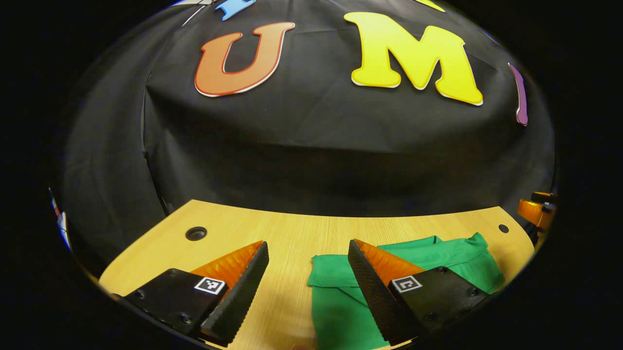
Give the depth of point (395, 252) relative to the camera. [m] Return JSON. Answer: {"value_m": 0.236}
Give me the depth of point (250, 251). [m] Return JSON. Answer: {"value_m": 0.109}
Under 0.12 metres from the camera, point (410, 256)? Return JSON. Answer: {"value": false}
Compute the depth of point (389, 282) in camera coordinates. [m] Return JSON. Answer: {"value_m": 0.066}
